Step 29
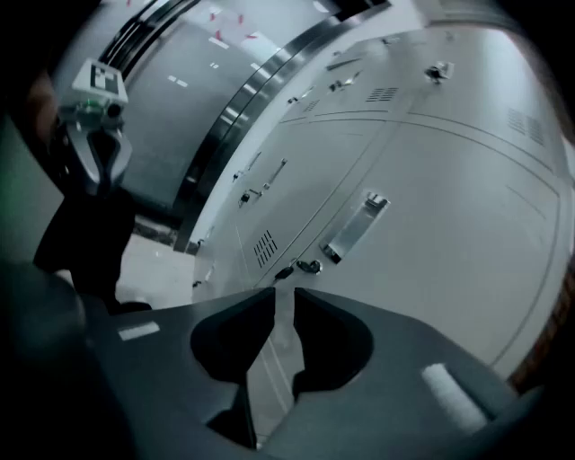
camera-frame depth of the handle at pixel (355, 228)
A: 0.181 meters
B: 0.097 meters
A
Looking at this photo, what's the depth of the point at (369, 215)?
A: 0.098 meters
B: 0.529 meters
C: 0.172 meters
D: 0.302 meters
C
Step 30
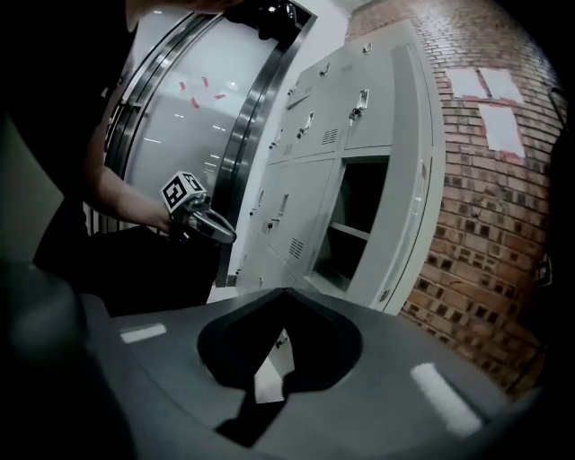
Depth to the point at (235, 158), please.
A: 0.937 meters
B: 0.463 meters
A
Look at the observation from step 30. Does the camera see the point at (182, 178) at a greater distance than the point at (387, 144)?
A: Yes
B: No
B
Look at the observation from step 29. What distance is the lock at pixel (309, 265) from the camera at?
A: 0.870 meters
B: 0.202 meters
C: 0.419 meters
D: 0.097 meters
B
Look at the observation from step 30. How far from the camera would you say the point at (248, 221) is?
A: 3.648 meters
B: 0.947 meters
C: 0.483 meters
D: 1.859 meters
B
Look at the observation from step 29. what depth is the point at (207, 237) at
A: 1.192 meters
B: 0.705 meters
B
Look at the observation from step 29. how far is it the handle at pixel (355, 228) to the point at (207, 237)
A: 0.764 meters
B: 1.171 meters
A
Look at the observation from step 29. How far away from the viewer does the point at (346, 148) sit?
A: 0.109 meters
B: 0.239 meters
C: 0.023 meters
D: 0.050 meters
B
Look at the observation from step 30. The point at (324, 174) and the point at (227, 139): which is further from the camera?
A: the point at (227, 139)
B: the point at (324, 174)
A
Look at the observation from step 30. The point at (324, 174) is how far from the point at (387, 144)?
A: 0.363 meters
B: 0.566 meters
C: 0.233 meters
C
